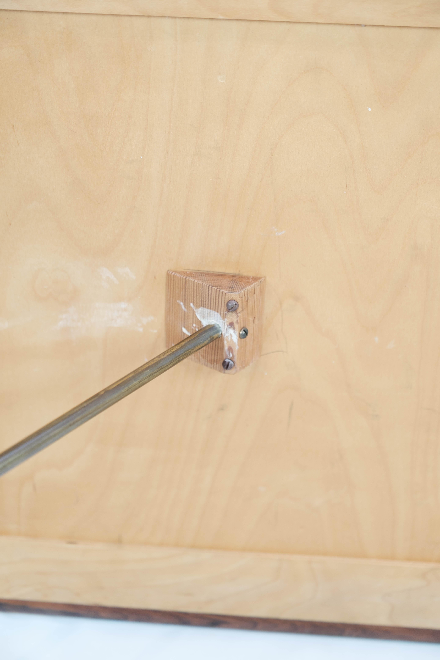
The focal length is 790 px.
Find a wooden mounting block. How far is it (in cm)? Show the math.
Pixel: (218, 309)
Edges: (168, 272), (259, 352)
Apparent size = √((259 − 168)² + (352 − 272)²) = 121 px
Real size ≈ 7.5 cm
Distance from the camera = focal length × real size / apparent size = 790 × 7.5 / 121 = 49.0 cm
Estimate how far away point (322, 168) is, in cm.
47.9
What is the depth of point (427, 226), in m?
0.49
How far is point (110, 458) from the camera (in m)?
0.54
